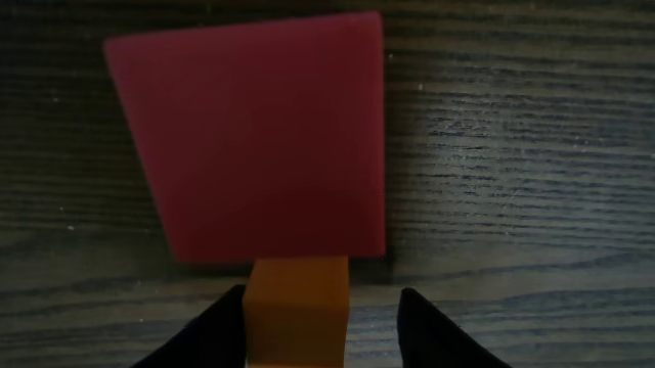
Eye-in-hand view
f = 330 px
Measure the gap from the fingertips to the solid orange cube at 297,297. Report lengths in centimeters. A rough figure will do.
Answer: 2 cm
